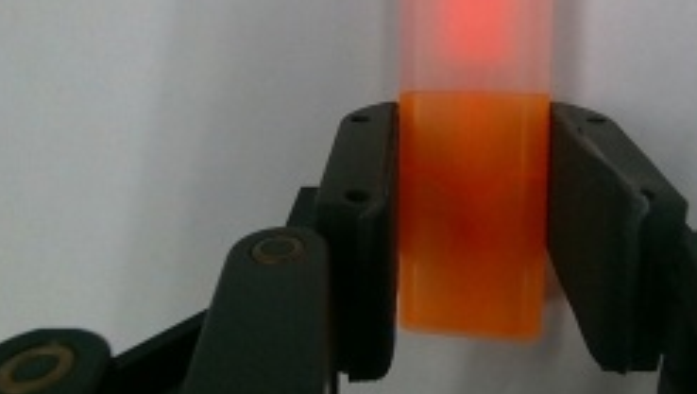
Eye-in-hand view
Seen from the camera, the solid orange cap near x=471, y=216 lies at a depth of 3.7 inches.
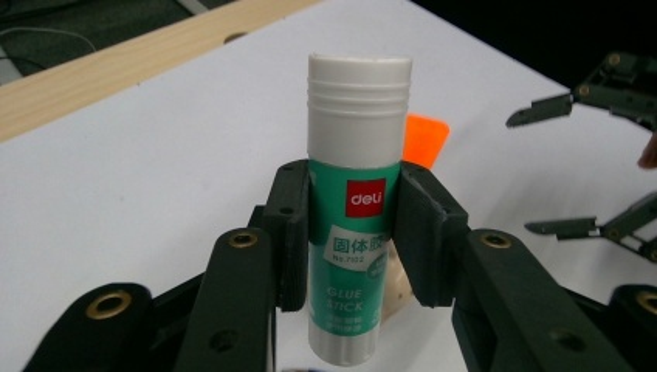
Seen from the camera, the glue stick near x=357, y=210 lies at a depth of 3.6 inches.
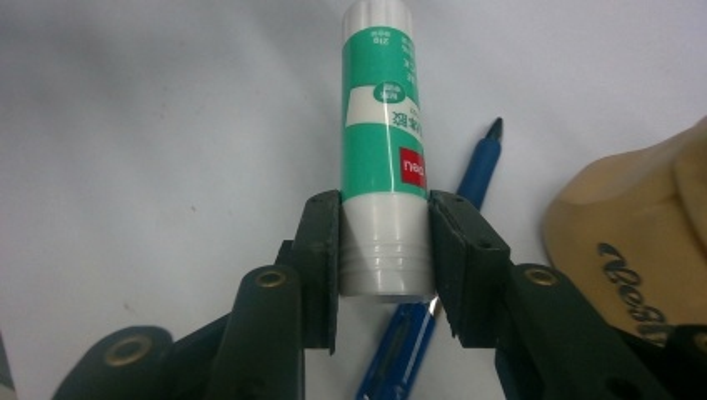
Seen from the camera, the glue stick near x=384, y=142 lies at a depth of 3.3 inches.
